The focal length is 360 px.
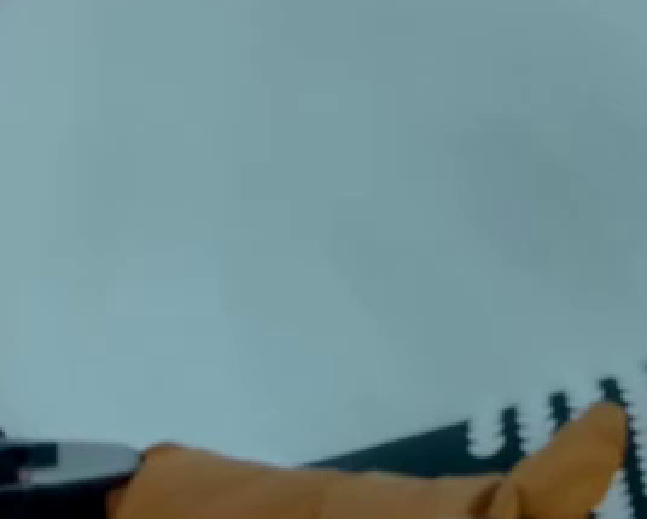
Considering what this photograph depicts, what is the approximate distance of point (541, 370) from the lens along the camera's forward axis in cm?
37.0

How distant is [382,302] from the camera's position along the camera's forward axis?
0.46 m

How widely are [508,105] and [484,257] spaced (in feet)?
0.57

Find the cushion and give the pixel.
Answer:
(322, 505)

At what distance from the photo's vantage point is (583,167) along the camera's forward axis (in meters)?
0.33

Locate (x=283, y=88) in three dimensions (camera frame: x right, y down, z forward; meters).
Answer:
(-0.060, -0.214, 0.489)

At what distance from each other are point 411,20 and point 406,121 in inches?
4.80

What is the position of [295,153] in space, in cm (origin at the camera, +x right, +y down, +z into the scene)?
(-3.8, -13.1, 49.1)

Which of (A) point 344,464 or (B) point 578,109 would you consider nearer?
(B) point 578,109

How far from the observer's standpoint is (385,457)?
449mm

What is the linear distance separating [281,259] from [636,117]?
46.8 centimetres

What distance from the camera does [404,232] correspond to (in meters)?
0.44

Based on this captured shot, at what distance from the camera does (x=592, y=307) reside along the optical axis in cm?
33.5

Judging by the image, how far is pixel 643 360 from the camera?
0.993ft

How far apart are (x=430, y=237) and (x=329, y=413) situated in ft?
0.97

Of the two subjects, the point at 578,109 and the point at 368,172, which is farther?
the point at 368,172

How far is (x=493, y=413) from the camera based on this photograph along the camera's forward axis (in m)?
0.39
